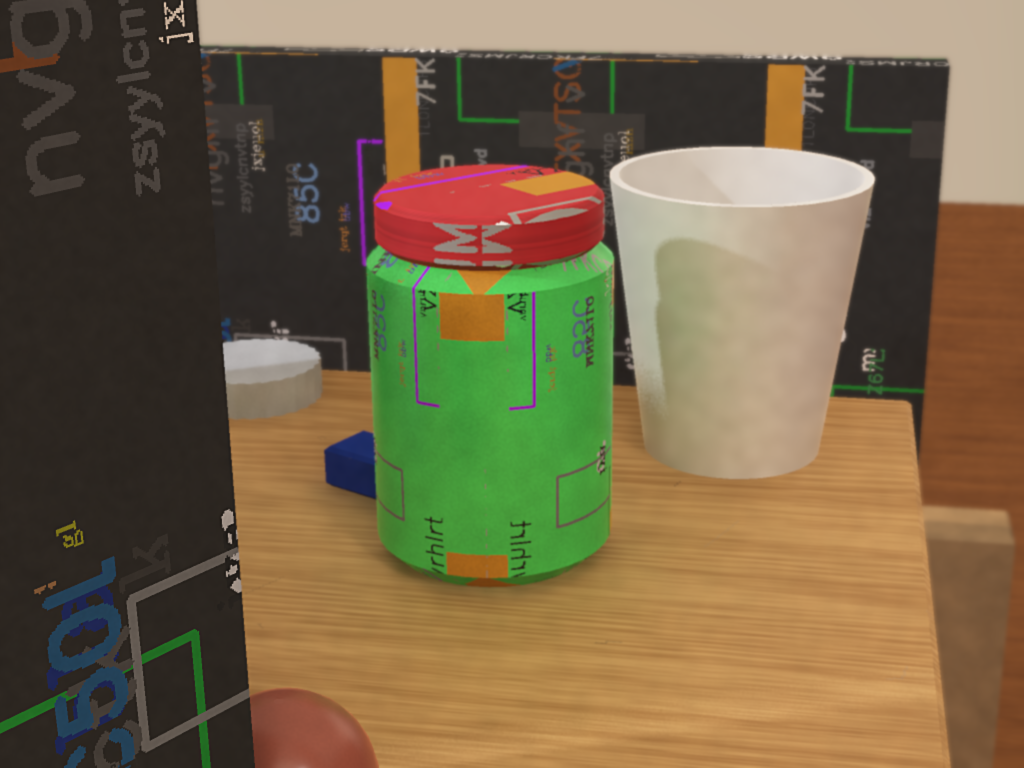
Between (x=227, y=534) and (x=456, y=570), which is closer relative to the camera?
(x=227, y=534)

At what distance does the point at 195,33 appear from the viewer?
0.268m

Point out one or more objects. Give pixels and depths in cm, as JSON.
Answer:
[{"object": "cap", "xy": [270, 377], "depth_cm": 60.1}]

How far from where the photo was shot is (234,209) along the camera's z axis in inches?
28.29

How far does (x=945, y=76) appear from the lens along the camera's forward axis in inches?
25.40

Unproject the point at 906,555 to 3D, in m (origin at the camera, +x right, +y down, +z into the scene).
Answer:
(0.116, 0.051, 0.491)

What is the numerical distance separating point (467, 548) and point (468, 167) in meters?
0.112

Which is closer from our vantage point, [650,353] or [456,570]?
[456,570]

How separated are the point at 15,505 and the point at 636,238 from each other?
297 millimetres

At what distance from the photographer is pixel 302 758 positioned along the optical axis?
1.088 feet

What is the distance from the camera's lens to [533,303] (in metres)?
0.441

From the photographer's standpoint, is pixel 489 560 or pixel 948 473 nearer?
pixel 489 560

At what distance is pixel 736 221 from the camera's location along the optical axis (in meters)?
0.503

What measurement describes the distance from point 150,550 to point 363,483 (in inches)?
9.76

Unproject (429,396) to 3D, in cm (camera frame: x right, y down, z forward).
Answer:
(-2.2, 0.3, 45.2)

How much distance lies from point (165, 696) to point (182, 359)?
6.1cm

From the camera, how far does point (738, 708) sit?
412 millimetres

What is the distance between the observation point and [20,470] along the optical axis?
0.260m
